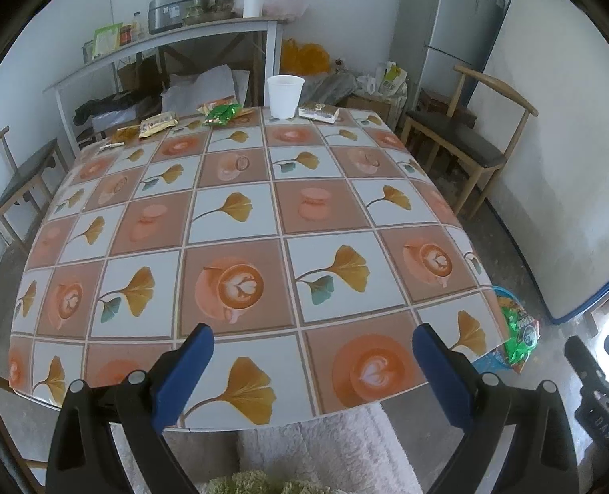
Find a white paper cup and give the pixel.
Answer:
(285, 96)

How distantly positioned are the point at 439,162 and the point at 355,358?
1593 millimetres

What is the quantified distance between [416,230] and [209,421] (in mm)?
277

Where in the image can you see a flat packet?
(319, 110)

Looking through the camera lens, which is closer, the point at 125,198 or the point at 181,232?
the point at 181,232

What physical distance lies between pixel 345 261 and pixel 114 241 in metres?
0.26

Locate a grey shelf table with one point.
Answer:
(162, 43)

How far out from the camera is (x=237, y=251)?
0.23m

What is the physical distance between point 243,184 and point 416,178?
259 millimetres

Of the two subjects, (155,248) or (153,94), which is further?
(153,94)

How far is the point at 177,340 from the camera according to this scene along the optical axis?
16.3cm

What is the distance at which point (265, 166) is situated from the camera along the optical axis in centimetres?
32.5

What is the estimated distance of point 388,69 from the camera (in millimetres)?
1500

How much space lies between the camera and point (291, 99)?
1.377 feet

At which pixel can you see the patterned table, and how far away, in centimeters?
(311,215), 26.6 centimeters

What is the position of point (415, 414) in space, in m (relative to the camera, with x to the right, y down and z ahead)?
(0.324, 0.489, 0.540)

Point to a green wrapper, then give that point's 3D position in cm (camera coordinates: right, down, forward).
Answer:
(222,114), at (-15.4, -25.0, 39.4)

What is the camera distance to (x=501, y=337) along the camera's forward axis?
0.18 meters

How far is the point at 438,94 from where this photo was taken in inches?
46.62

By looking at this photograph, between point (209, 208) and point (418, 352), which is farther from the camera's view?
point (209, 208)

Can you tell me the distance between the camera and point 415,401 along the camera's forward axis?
56.6cm

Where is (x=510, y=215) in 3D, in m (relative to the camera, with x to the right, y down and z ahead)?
(1.199, -0.203, 1.045)
